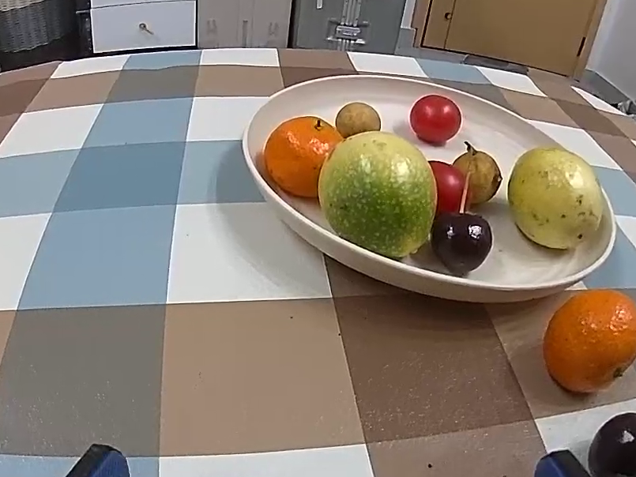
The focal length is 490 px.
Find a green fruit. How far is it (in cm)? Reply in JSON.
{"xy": [375, 186], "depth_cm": 21.3}
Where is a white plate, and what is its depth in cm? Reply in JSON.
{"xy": [521, 268], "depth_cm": 26.3}
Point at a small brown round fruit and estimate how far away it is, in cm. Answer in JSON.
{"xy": [358, 118], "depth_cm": 30.7}
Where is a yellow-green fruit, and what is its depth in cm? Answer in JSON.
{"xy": [555, 197], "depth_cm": 24.1}
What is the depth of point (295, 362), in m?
0.207
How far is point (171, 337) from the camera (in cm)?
20.7
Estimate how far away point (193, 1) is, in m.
1.449
